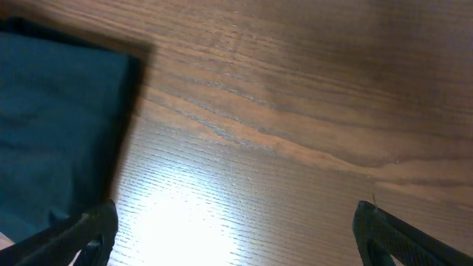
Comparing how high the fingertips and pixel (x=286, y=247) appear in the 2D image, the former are higher.
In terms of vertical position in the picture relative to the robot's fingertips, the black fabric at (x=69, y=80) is further up.
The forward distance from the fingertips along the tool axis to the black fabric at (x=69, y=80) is 167 millimetres.
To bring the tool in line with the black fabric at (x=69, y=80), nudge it left.
